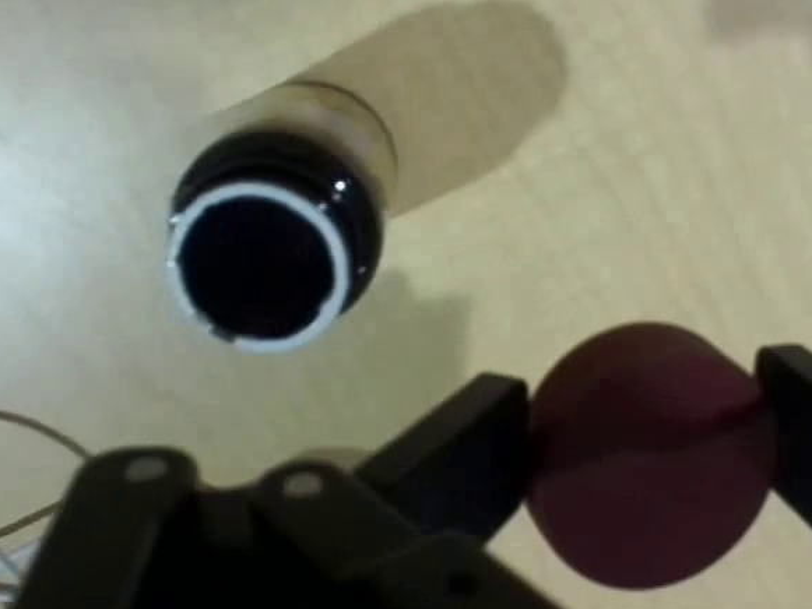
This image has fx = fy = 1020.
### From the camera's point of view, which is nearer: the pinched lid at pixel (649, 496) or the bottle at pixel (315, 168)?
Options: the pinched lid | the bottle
the pinched lid

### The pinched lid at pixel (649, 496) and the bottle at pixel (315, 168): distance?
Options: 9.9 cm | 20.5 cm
9.9 cm

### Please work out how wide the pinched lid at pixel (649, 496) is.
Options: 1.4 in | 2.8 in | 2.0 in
1.4 in

